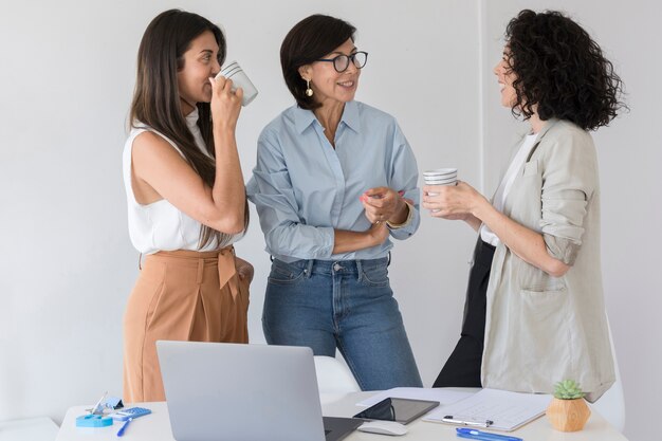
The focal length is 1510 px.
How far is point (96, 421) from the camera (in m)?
3.35
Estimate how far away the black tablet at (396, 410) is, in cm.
335.7
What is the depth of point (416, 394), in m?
3.49
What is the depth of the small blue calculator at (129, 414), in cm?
340.4
